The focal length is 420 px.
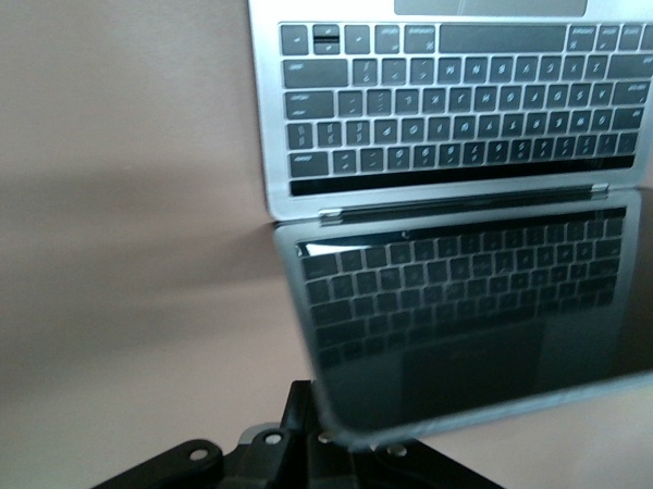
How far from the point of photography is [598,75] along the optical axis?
298mm

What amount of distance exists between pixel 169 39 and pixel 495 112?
0.216 meters

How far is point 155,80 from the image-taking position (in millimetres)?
246

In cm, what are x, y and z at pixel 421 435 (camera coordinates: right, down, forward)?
(2.5, 5.1, 11.0)

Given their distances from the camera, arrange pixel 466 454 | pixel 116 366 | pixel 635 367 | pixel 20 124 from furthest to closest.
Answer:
pixel 466 454 → pixel 116 366 → pixel 20 124 → pixel 635 367

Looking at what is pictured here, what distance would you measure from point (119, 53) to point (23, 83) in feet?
0.174

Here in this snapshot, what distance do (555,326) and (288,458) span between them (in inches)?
4.23

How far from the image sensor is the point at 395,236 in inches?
10.16

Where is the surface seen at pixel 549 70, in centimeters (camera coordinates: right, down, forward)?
(15.6, -12.2, 28.9)

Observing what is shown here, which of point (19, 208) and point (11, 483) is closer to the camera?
point (19, 208)

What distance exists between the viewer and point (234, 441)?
353 millimetres

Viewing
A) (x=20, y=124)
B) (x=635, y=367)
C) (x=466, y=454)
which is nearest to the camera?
(x=635, y=367)

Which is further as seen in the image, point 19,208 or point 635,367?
point 19,208

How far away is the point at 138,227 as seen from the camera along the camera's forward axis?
274 millimetres

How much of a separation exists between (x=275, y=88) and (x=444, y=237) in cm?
13.6

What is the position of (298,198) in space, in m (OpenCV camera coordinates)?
(-0.019, -0.031, 0.286)

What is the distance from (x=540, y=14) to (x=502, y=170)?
0.343ft

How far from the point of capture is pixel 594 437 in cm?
46.1

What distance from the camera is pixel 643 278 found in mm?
189

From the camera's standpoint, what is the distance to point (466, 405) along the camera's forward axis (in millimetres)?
116

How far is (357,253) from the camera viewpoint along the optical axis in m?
0.234

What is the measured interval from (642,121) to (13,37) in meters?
0.422

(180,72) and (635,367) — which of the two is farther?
(180,72)
